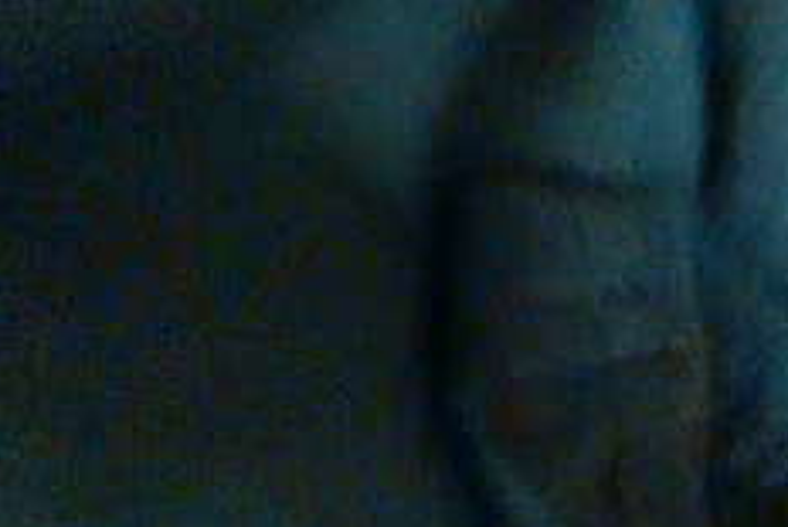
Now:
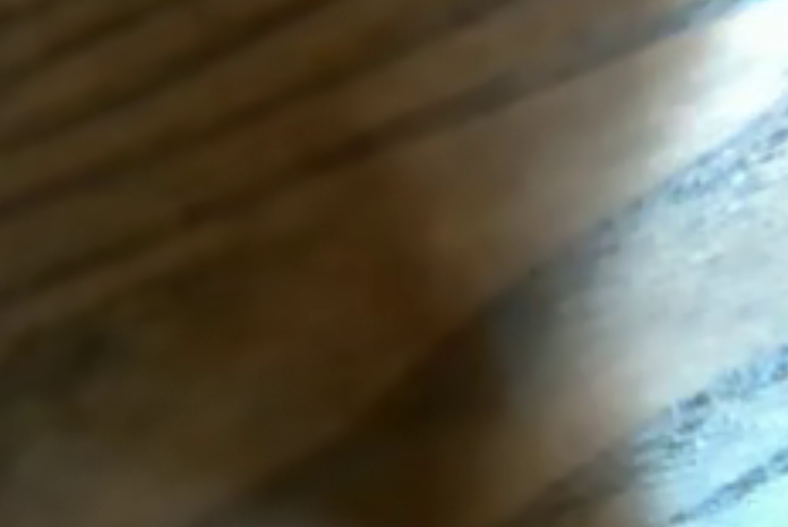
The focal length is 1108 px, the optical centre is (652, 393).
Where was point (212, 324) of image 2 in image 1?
out of view
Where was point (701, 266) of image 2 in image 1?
out of view
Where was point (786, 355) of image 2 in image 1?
out of view
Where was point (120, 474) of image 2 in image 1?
out of view
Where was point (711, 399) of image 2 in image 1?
out of view
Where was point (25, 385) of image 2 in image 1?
out of view
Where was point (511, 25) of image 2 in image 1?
out of view
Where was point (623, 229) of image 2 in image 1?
out of view
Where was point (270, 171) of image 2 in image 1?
out of view
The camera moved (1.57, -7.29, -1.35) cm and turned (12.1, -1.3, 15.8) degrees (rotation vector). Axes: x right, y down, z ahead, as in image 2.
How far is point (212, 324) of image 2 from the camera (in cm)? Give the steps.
Same point in image 1: out of view, so can't triangulate
Depth ≈ 8.7 cm
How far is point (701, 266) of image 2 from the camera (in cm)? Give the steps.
Same point in image 1: out of view, so can't triangulate
Depth ≈ 9.0 cm
